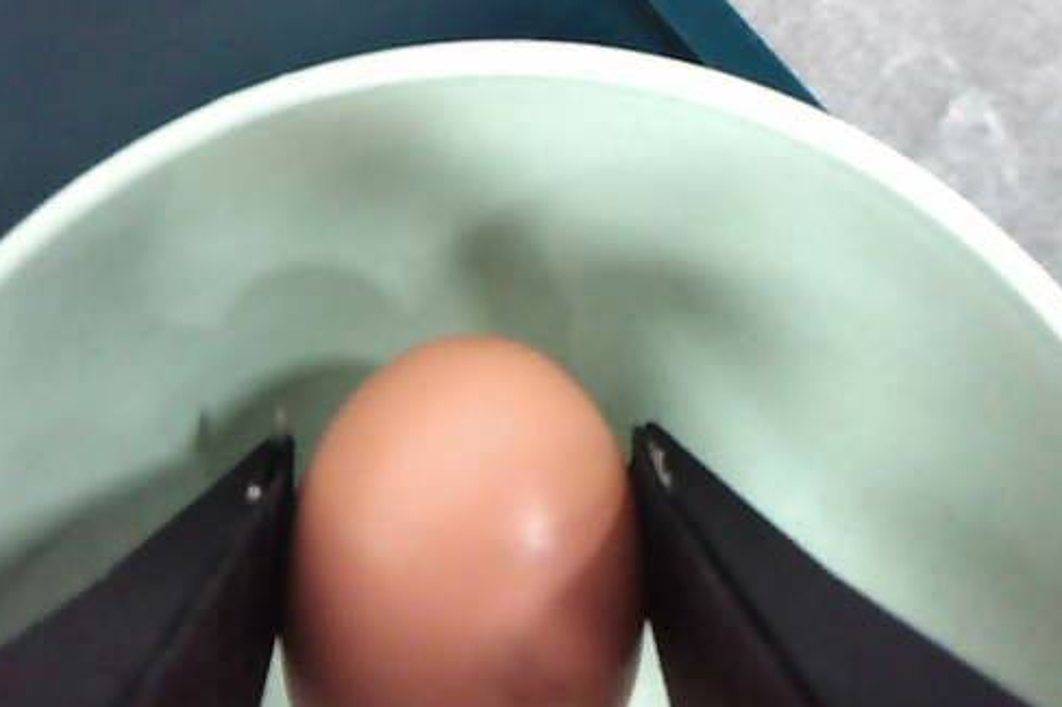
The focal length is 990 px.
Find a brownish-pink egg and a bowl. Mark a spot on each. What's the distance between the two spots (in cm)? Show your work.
Brownish-pink egg: at (466, 564), depth ≈ 9.7 cm
Bowl: at (793, 360), depth ≈ 12.0 cm
Difference in the image plane ≈ 4.3 cm
Depth difference = 12.0 − 9.7 = 2.3 cm
Distance = √(difference in the image plane² + depth difference²) = √(4.3² + 2.3²) = 4.9 cm
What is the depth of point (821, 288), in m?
0.110
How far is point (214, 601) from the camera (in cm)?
9.0
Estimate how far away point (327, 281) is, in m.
0.124
